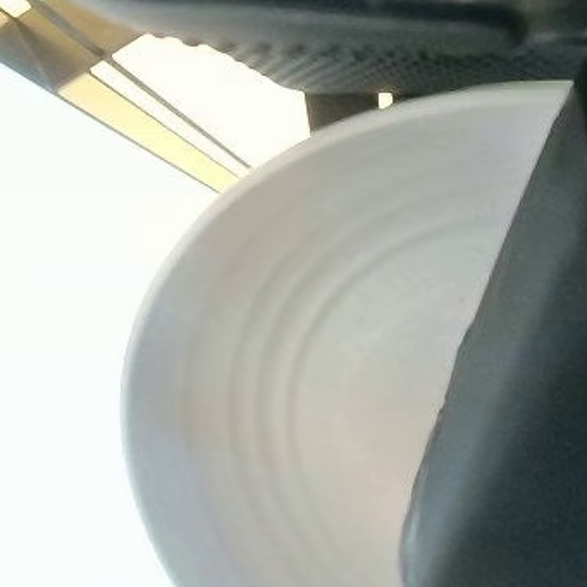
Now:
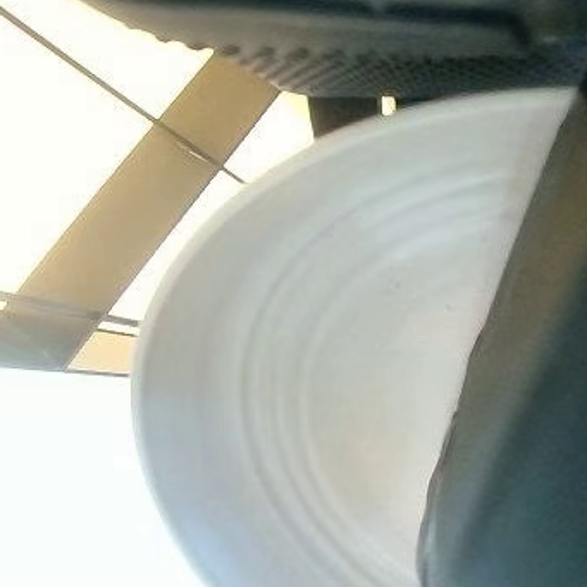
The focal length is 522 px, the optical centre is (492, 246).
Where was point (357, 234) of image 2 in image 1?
moved
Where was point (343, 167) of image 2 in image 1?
moved
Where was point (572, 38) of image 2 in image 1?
on the gripper
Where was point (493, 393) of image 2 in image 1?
moved
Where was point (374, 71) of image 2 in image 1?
on the gripper
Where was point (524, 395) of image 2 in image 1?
moved
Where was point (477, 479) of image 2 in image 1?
moved
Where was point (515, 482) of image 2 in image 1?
moved
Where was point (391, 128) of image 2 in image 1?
moved
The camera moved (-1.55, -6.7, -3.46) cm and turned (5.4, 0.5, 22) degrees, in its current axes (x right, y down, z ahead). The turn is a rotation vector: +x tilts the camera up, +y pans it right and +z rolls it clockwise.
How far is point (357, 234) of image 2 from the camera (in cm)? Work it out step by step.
Same point in image 1: it moved, so can't triangulate
Depth by eye ~ 11.5 cm
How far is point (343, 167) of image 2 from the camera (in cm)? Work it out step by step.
Same point in image 1: it moved, so can't triangulate
Depth by eye ~ 9.9 cm
